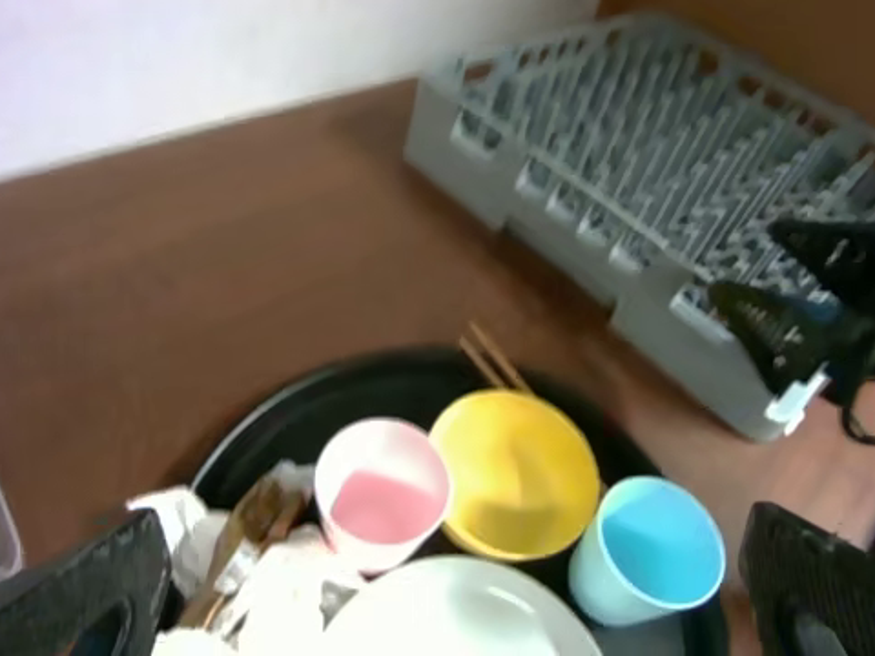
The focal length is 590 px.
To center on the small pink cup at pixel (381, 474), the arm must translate left.
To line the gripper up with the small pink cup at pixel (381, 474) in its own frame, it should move 1.9 in left and 7.0 in down.
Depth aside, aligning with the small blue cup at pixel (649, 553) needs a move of 5.0 in right and 9.1 in down.
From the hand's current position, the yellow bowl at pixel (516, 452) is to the right.
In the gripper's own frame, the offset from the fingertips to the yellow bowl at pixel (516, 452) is 1.7 in right, 8.1 in down and 11.3 in forward.
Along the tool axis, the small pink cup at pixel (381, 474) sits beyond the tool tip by 9.0 in.
